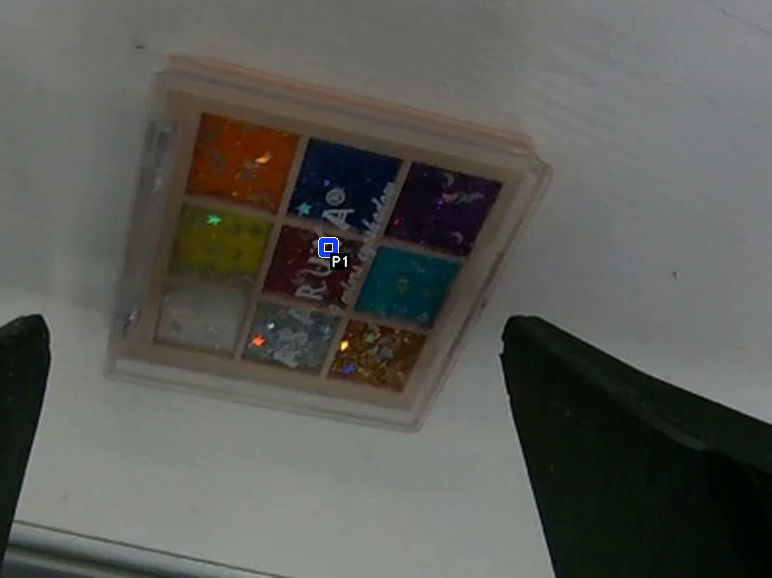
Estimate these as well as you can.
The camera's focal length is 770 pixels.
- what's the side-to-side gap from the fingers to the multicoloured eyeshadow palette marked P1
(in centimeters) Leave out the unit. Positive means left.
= -1.1
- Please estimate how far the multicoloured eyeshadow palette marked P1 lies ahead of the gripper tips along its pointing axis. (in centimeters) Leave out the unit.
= 1.3
